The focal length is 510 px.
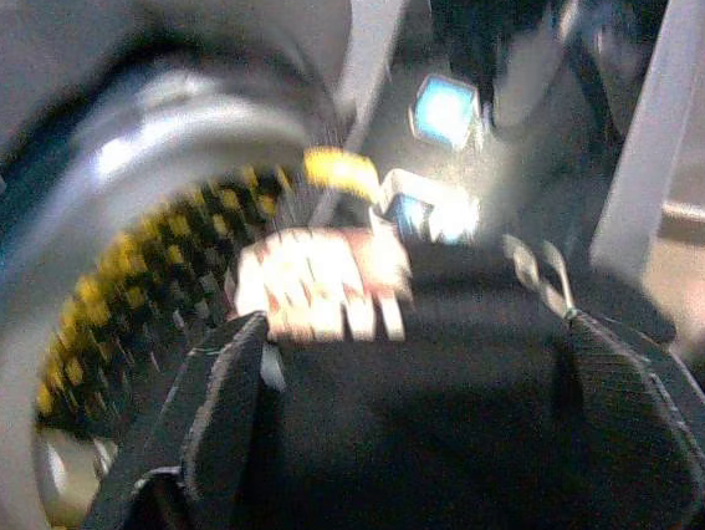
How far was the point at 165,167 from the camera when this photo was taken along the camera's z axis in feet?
1.34

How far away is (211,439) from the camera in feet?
0.24

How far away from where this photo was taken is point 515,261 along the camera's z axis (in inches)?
4.46

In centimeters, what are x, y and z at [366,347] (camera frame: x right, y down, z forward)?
(0.3, 1.7, 10.5)

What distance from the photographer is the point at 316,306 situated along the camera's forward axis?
110 millimetres

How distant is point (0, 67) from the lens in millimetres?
280

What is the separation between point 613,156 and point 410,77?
0.221 ft

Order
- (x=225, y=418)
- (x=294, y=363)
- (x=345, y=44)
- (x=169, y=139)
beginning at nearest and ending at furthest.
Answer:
(x=225, y=418) < (x=294, y=363) < (x=345, y=44) < (x=169, y=139)

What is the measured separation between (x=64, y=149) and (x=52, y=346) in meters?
0.17

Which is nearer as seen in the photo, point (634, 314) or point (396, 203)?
point (634, 314)

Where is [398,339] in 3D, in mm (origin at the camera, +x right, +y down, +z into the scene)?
(9, 15, 105)

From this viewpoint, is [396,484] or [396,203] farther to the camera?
[396,203]

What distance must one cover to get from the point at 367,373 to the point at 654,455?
0.167 ft

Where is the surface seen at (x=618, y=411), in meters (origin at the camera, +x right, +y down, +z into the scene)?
(0.044, 0.024, 0.085)

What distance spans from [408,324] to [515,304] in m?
0.02

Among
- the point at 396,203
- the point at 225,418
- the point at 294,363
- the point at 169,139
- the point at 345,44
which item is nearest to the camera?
the point at 225,418

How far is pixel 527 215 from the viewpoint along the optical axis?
145 mm

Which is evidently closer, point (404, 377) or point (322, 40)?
point (404, 377)

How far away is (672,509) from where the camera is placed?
2.64 inches

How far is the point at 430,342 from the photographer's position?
105 mm

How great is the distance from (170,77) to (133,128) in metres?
0.05

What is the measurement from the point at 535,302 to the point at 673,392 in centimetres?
3.6

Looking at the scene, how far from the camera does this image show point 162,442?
0.224 ft
